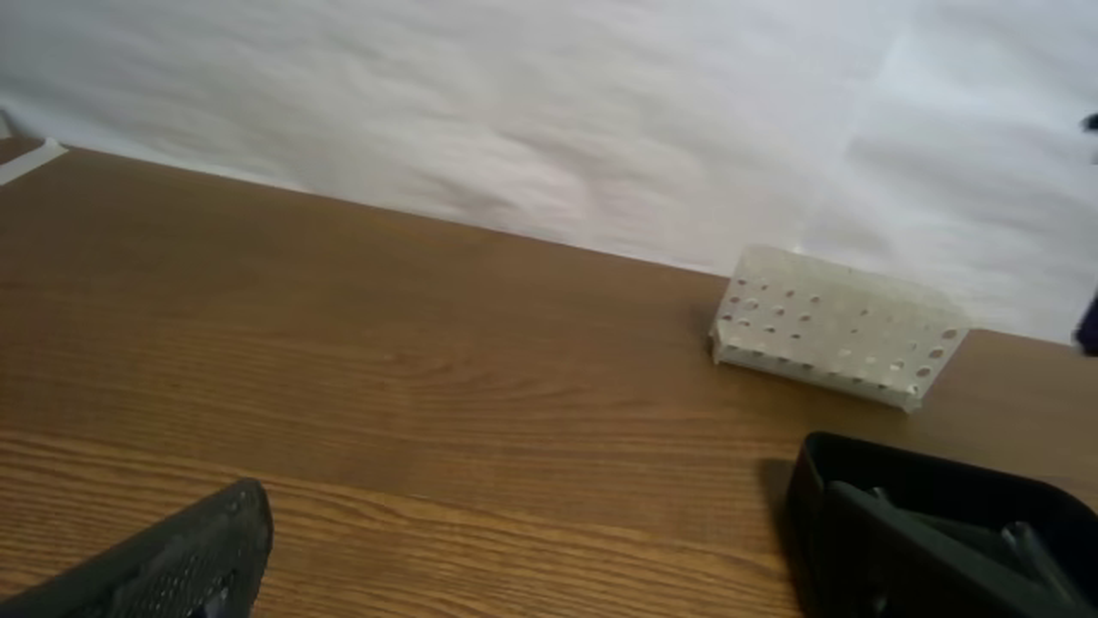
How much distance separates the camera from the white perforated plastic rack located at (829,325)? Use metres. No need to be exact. That's 0.46 metres.
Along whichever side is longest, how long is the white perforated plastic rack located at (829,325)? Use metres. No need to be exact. 0.19 metres, roughly.
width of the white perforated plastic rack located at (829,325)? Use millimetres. About 102 millimetres.
